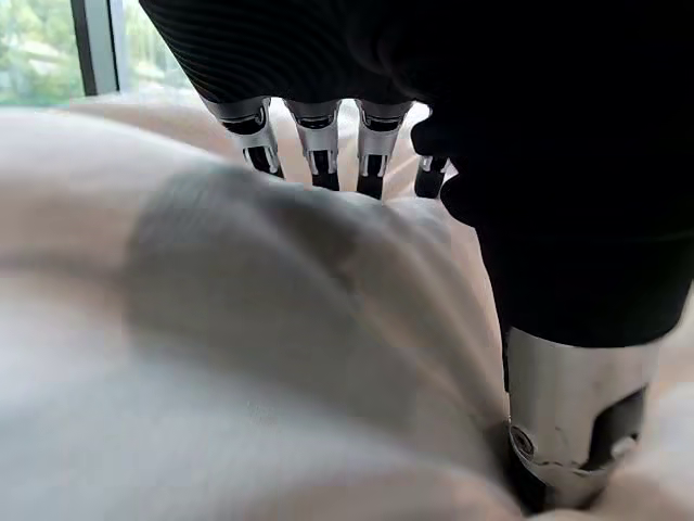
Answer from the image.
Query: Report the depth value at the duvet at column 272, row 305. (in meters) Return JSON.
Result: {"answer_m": 0.092}
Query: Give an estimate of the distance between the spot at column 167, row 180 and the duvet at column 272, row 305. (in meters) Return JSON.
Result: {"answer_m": 0.054}
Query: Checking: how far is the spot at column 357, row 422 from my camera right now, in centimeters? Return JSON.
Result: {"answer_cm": 7.8}
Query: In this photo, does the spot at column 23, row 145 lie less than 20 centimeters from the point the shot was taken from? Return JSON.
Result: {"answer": true}
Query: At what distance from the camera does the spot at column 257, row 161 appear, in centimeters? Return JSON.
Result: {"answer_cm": 13.0}
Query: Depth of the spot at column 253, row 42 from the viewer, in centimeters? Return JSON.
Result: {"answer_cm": 7.2}
